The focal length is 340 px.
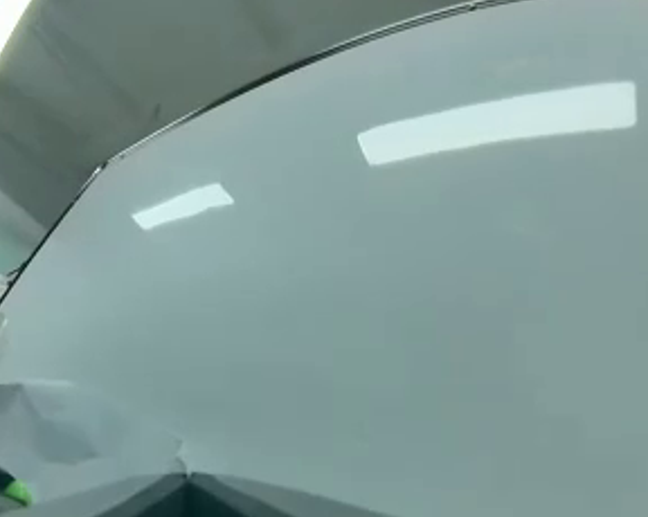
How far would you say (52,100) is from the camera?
244.5 cm

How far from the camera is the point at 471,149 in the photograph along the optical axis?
16.4 centimetres

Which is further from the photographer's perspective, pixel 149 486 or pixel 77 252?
pixel 77 252

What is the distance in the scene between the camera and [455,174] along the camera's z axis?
0.157 m

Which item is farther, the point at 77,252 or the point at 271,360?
the point at 77,252

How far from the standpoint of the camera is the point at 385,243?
146 mm

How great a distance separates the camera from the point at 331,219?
169 millimetres

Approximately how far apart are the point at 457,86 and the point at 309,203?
116 millimetres

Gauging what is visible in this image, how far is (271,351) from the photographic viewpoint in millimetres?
129

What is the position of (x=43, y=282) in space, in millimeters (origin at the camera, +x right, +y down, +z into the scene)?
(-329, 19, 313)

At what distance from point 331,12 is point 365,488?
227.9cm

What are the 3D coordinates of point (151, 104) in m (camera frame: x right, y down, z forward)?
(-1.337, -1.358, 2.535)

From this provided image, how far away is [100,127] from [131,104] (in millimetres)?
570

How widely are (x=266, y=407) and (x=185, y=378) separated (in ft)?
0.151

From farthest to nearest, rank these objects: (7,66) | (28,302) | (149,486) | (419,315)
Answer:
1. (7,66)
2. (28,302)
3. (419,315)
4. (149,486)

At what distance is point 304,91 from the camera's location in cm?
30.1

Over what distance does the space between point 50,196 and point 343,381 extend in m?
4.297

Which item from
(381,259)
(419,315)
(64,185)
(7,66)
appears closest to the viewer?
(419,315)

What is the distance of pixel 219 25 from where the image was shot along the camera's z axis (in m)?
1.950

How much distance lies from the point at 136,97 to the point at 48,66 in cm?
86.4

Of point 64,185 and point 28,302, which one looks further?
point 64,185

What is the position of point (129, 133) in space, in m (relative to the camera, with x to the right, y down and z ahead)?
(-1.753, -1.275, 2.843)

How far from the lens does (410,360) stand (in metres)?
0.109
